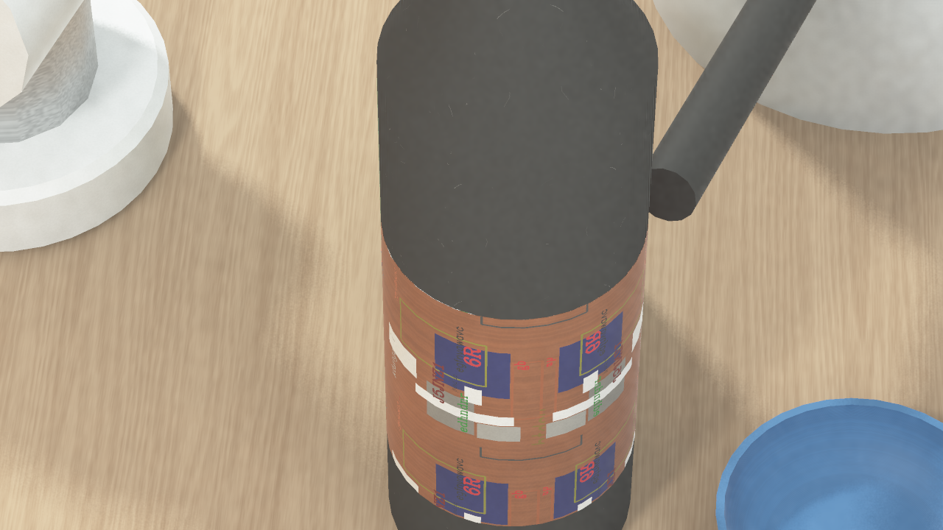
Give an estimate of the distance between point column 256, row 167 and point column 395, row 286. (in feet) 0.8 feet.
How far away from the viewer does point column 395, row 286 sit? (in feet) 3.8 feet.
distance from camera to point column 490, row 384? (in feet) 3.8 feet.
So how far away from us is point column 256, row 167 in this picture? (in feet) 4.5 feet.
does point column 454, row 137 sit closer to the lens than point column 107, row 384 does Yes.
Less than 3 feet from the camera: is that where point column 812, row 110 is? No.
